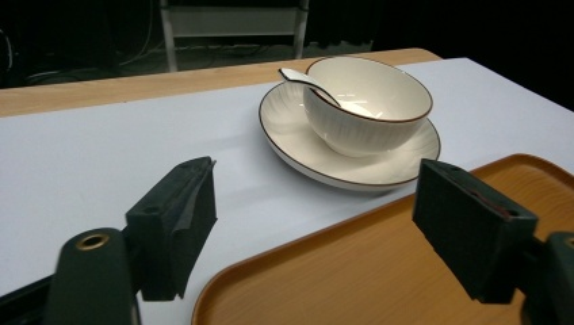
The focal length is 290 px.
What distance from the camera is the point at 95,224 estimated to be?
22.1cm

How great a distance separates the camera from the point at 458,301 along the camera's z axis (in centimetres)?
21.8

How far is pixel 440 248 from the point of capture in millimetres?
86

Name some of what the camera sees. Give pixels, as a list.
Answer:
- saucer [406,159]

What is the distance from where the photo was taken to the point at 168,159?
28.3cm

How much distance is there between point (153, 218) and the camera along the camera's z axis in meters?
0.063
